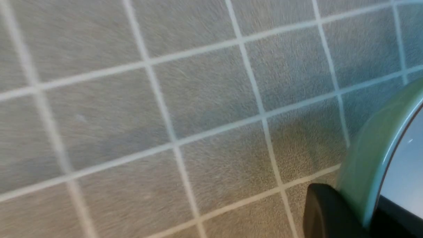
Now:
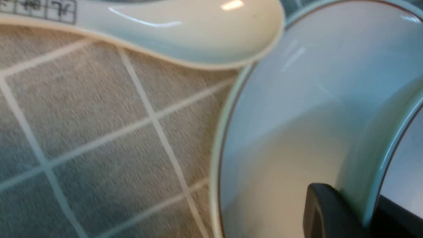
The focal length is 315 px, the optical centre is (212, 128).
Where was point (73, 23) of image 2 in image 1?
out of view
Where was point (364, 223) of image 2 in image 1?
on the gripper
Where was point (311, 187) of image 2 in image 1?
on the gripper
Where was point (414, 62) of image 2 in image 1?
out of view
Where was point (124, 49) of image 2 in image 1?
out of view
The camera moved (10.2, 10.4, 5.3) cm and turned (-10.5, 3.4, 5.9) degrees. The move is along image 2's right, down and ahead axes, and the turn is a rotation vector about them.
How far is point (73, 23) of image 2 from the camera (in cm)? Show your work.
Match in image 1: out of view, so can't triangulate
Estimated depth ≈ 11.9 cm
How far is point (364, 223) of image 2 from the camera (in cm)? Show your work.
Match in image 1: it moves with the camera, so can't triangulate
Estimated depth ≈ 9.3 cm
